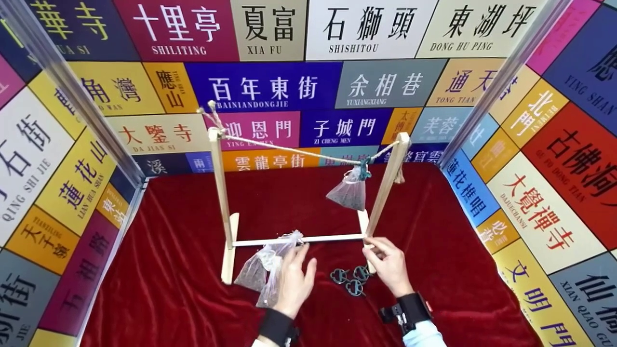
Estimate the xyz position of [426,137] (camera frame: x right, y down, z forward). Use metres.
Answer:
(0.482, -0.154, 0.987)

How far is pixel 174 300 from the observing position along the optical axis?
2.239ft

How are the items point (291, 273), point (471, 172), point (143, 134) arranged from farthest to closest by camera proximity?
1. point (471, 172)
2. point (143, 134)
3. point (291, 273)

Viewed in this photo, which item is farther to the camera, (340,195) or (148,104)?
(148,104)

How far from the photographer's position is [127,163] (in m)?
0.909

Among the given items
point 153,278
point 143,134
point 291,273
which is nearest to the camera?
point 291,273

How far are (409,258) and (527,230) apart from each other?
1.129ft

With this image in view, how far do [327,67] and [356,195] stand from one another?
37.8 cm

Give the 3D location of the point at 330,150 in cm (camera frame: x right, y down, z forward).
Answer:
(10.8, -10.4, 98.8)

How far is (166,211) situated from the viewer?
85.9 cm

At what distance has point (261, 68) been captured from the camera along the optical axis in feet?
2.266

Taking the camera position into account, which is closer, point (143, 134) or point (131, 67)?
point (131, 67)

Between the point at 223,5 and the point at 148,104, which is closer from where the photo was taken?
the point at 223,5

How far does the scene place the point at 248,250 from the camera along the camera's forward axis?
2.550 feet

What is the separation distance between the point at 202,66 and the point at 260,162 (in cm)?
41.3

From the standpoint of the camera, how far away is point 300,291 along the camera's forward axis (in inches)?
20.93

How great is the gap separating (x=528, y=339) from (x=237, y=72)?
1051 millimetres

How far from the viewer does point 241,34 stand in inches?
23.81

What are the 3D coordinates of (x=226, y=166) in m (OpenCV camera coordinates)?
(-0.294, -0.044, 0.988)

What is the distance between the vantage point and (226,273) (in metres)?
0.728

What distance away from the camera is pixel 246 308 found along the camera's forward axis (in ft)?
2.209

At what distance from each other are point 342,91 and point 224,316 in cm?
71.5

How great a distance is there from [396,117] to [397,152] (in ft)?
1.592
